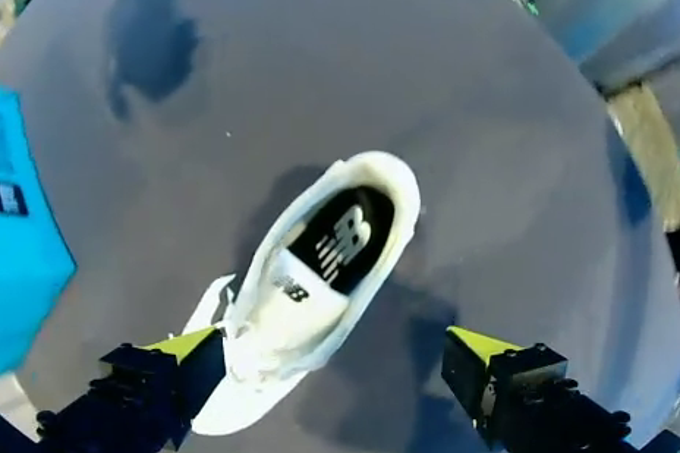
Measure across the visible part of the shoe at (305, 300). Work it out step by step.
Physical size ~ 7.4 cm
Opposite edges: (250, 263), (351, 332)
Size in pixels = sqrt((351 - 250)**2 + (332 - 263)**2) = 122 px
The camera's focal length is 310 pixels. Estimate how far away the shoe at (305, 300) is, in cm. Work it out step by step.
Depth = focal length * physical size / size in pixels = 310 * 7.4 / 122 = 18.8 cm
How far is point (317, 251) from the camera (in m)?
0.23
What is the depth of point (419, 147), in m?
0.28
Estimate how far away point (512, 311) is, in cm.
27.1
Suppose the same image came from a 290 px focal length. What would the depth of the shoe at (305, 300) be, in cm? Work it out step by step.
Depth = focal length * physical size / size in pixels = 290 * 7.4 / 122 = 17.6 cm
